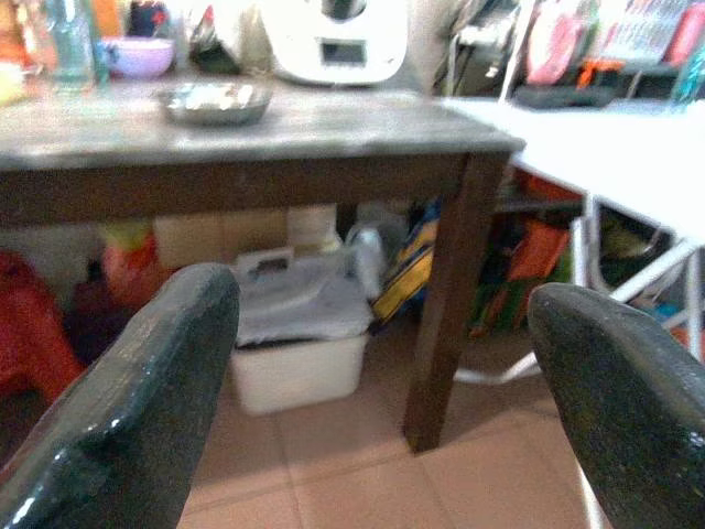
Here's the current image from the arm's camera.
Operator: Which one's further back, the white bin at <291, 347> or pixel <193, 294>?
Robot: The white bin at <291, 347> is more distant.
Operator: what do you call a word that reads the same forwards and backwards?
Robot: it's called a palindrome, like "level".
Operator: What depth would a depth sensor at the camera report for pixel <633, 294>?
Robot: Somewhere near 73.1 centimetres.
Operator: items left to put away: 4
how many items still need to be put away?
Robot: 4 items
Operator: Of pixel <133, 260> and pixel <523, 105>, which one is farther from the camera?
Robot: It's pixel <133, 260>.
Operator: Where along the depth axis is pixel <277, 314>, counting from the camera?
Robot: That's 97.3 centimetres.
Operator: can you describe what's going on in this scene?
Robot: it's a slightly blurry view of a cluttered room with a wooden table, with a white appliance, bowls and other household items on top. underneath there's a white container and assorted stuff on a tiled floor, and a white folding-style table stands on the right. two dark gripper fingers reach in from the bottom corners.
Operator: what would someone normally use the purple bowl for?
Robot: holding or serving food
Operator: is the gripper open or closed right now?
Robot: open
